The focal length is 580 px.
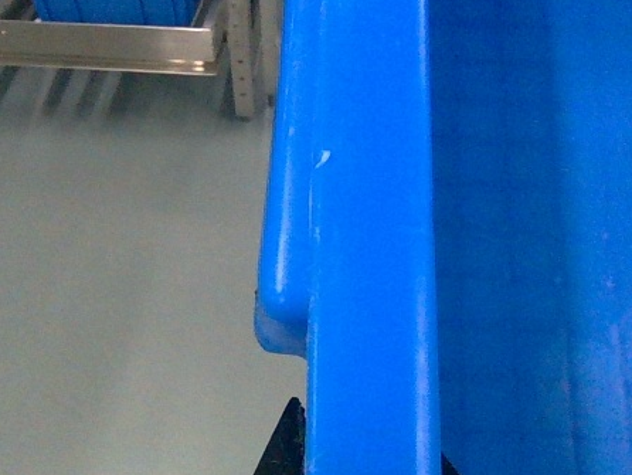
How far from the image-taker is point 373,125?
0.247 ft

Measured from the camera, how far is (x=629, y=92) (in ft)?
0.88

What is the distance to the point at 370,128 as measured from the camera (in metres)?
0.07

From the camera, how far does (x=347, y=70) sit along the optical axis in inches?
3.09

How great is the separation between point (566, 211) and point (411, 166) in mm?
197

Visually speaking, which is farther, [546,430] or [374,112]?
[546,430]

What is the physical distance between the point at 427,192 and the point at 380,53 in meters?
0.02

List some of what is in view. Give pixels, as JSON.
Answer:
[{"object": "upright post", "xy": [243, 34]}]

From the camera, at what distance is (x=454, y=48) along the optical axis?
0.889 feet

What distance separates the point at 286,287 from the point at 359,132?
0.072 feet

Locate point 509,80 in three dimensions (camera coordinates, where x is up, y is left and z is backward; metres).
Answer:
(0.070, -0.086, -0.268)

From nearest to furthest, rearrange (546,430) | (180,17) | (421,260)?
(421,260)
(546,430)
(180,17)

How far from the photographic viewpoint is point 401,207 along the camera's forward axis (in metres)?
0.07

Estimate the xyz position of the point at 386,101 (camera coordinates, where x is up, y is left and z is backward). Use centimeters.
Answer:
(1.8, -0.9, -7.7)

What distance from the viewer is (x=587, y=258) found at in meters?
0.24

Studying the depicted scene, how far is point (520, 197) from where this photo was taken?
0.25m

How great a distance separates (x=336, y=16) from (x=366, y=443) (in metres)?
0.06

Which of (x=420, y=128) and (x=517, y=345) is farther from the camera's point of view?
(x=517, y=345)
